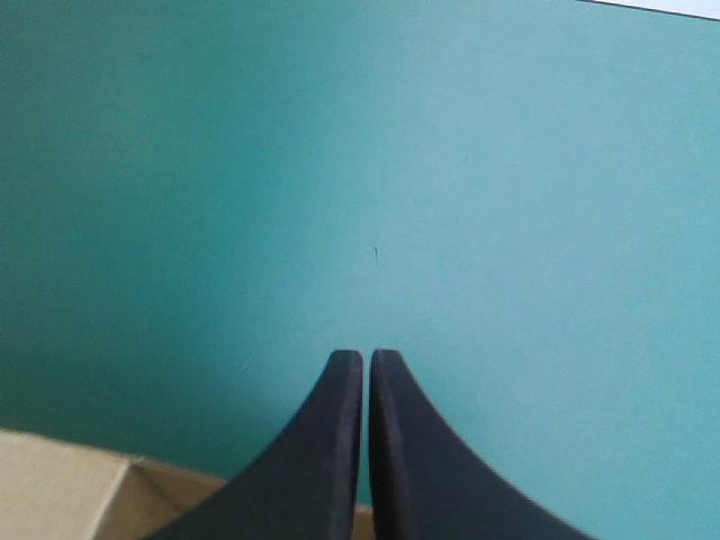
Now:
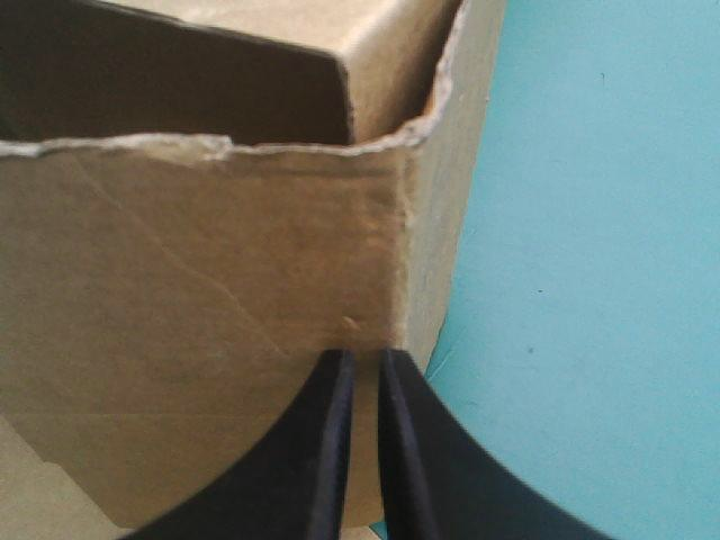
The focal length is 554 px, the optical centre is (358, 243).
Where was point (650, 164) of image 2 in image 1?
[427, 341]
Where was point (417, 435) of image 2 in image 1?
on the gripper
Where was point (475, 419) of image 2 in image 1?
out of view
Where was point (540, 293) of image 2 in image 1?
hidden
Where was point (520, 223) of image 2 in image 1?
hidden
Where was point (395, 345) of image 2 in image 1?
moved
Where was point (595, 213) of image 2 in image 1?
hidden
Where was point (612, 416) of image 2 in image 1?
out of view
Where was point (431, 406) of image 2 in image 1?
on the gripper
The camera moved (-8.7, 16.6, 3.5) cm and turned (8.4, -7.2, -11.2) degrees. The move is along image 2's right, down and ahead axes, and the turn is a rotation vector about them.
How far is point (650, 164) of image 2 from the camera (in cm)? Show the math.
Same point in image 1: (427, 341)
Lens distortion: small
With the camera's turn undone = (427, 341) rotated by (-8.4, 7.2, 11.2) degrees = (473, 450)
Shift in y = 450 − 164 = 286 px
Pixels from centre = 450 − 243 = 207 px
Depth = (focal length × move down − pixels from centre × move ahead) / shift = (554 × 16.6 − 207 × 3.5) / 286 = (9196.4 − 724.5) / 286 = 8471.9 / 286 = 29.6 cm
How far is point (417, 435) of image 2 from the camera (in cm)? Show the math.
Same point in image 1: it moves with the camera, so can't triangulate
Estimated depth ≈ 8.4 cm
